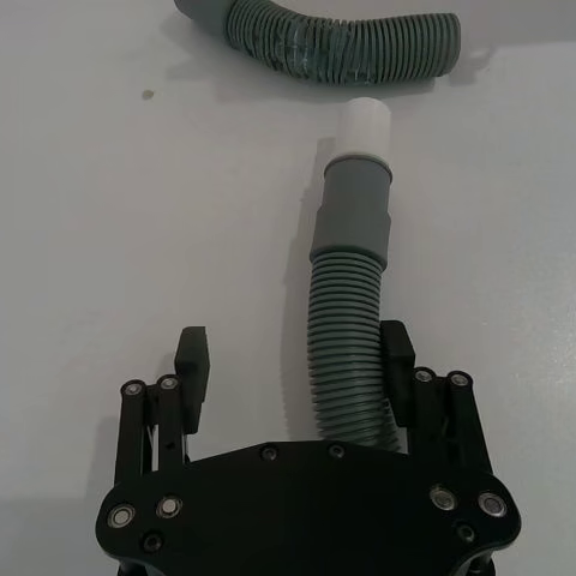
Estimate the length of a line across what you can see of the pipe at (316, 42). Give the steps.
Physical span ~ 12.1 cm
Endpoints: (218, 36), (459, 53)
Apparent span = sqrt((459 - 218)**2 + (53 - 36)**2) = 242 px
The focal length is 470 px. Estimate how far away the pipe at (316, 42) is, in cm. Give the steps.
Distance = focal length * physical span / apparent span = 470 * 12.1 / 242 = 23.5 cm
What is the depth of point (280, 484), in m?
0.104
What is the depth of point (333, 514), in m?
0.097
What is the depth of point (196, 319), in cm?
19.2
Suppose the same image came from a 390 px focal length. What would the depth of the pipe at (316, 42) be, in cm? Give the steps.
Distance = focal length * physical span / apparent span = 390 * 12.1 / 242 = 19.5 cm
